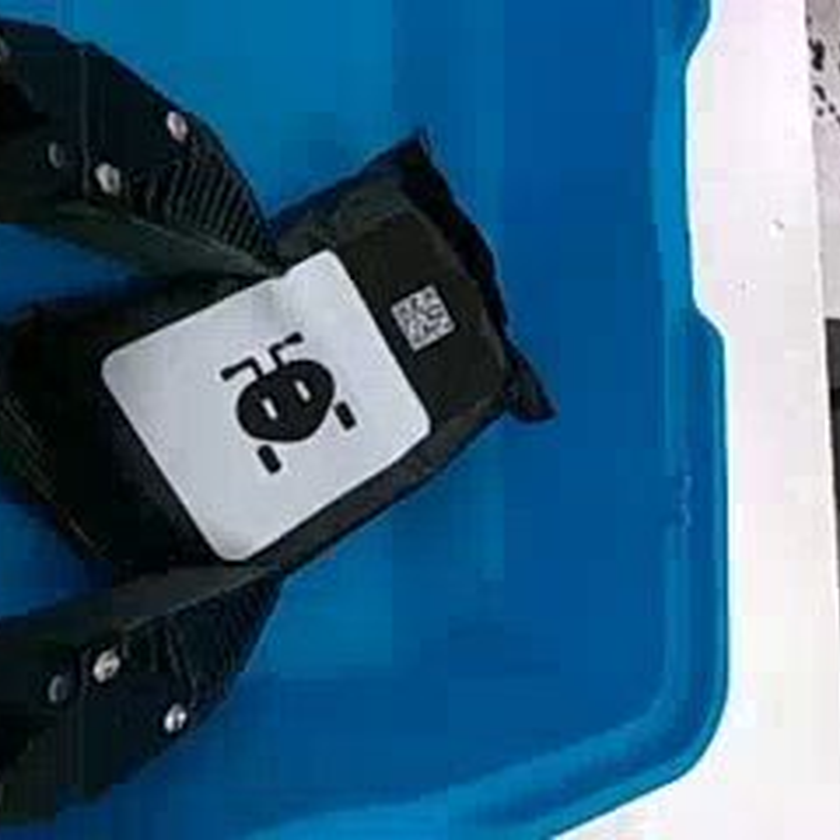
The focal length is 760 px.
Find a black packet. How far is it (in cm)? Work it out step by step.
Location: (379, 232)
Edges: (21, 490), (497, 296)
Apparent size = √((497 - 21)² + (490 - 296)²) = 514 px
Physical size ≈ 12.1 cm
Distance = focal length × physical size / apparent size = 760 × 12.1 / 514 = 17.9 cm
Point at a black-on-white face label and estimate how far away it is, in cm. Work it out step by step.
Location: (264, 393)
Edges: (163, 467), (377, 328)
Apparent size = √((377 - 163)² + (467 - 328)²) = 255 px
Physical size ≈ 5.8 cm
Distance = focal length × physical size / apparent size = 760 × 5.8 / 255 = 17.3 cm
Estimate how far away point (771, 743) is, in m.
0.333
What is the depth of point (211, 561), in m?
0.164
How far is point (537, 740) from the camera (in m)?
0.187
